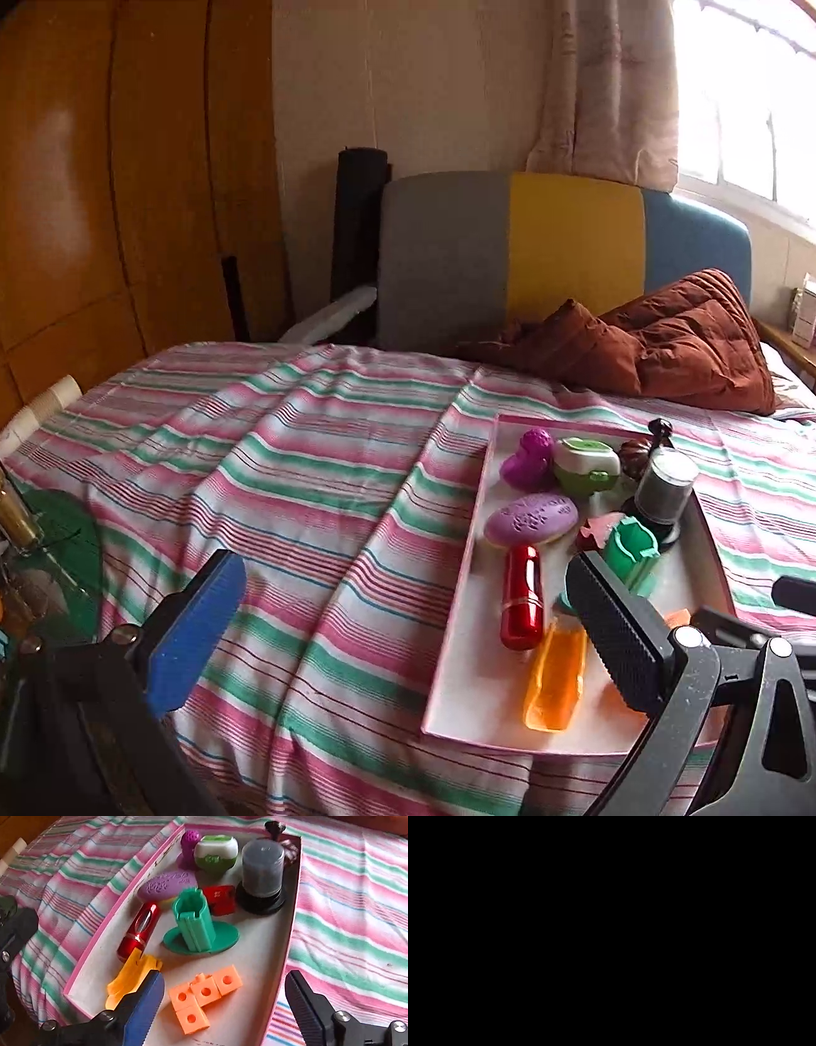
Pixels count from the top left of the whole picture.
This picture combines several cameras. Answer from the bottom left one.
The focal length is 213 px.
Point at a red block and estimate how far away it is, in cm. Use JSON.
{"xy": [220, 898], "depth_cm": 23.1}
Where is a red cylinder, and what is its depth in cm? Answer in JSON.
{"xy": [139, 931], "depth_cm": 20.6}
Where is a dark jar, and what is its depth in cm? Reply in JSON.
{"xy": [262, 874], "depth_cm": 19.8}
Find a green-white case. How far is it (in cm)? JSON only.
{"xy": [216, 853], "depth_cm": 23.5}
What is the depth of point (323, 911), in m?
0.23
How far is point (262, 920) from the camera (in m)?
0.23
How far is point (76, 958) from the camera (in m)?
0.22
